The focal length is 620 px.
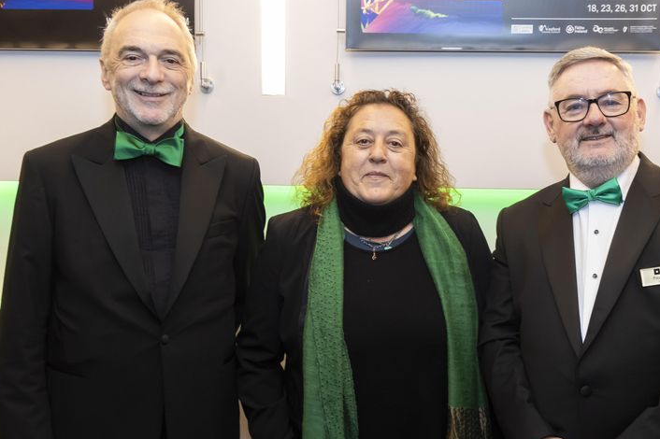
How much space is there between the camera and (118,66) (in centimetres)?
196

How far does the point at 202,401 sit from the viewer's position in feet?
6.42

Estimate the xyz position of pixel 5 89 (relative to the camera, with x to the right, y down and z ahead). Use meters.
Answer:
(-1.62, -0.65, 3.12)

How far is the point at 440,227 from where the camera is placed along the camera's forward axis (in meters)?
2.09

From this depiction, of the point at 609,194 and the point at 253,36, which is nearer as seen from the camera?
the point at 609,194

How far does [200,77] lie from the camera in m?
3.03

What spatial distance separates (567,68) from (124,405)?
1.76 m

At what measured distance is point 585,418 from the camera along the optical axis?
1.79m

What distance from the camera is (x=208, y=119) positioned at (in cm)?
305

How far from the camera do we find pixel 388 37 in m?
2.88

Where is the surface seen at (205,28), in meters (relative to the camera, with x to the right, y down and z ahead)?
(-0.61, -0.93, 3.00)

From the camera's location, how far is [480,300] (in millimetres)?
2129

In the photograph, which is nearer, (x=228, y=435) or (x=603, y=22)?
(x=228, y=435)

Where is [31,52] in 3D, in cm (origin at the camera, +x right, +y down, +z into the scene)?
(-148, -83, 309)

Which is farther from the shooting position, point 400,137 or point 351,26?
point 351,26

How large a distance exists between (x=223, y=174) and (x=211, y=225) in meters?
0.19

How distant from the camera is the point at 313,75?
300cm

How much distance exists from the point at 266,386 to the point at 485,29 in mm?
1867

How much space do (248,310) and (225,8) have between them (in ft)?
5.26

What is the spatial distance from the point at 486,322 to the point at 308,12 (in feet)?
5.68

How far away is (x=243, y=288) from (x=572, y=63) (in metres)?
1.33
